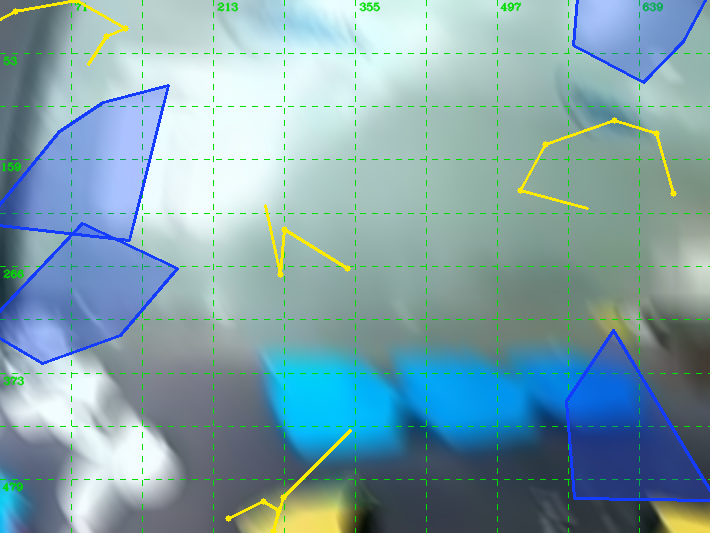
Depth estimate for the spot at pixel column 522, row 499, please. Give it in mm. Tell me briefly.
The spot at pixel column 522, row 499 sits about 362 mm away.
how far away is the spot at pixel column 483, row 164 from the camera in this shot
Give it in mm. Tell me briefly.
832 mm from the camera.
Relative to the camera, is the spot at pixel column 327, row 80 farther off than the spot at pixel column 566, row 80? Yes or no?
no
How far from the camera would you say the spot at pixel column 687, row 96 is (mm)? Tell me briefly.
959 mm.
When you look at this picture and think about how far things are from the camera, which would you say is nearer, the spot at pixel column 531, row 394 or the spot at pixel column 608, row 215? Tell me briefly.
Pretty sure it's the spot at pixel column 531, row 394.
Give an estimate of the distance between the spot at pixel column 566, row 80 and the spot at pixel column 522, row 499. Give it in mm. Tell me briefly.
Roughly 803 mm.
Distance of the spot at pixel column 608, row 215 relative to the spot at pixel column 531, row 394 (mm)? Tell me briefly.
Roughly 576 mm in a straight line.
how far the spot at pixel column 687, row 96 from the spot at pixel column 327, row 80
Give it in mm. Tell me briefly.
approx 880 mm
